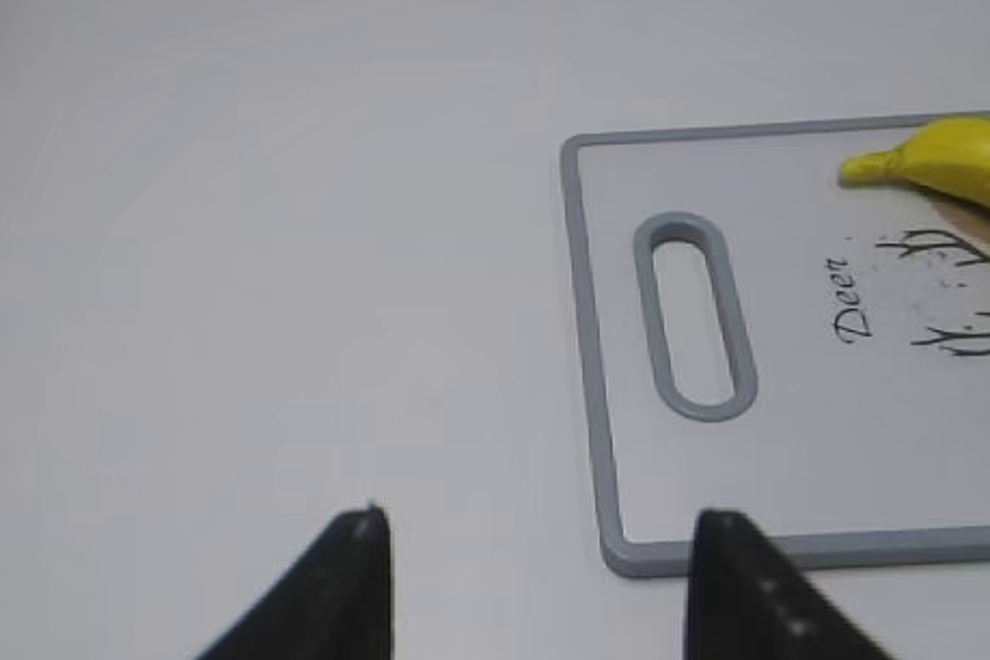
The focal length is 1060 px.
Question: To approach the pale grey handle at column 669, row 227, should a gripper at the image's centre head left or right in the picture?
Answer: Right.

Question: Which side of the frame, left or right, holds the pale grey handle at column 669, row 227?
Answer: Right.

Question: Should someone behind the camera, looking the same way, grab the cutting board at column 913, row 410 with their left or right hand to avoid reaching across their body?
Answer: Right.

